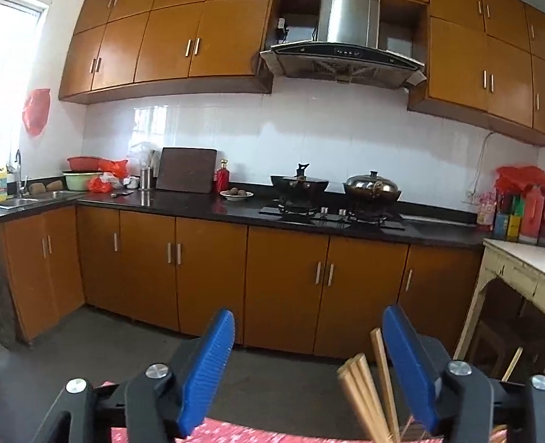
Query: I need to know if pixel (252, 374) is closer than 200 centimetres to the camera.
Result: Yep.
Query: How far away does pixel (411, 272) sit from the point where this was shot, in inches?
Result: It's roughly 48.8 inches from the lens.
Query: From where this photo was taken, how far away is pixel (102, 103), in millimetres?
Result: Its depth is about 1980 millimetres.
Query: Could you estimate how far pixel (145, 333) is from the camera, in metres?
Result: It's roughly 1.501 metres from the lens.
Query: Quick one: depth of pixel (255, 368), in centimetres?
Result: The camera is 134.2 centimetres from pixel (255, 368).
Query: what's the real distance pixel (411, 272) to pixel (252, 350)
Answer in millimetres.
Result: Estimated: 913 millimetres.
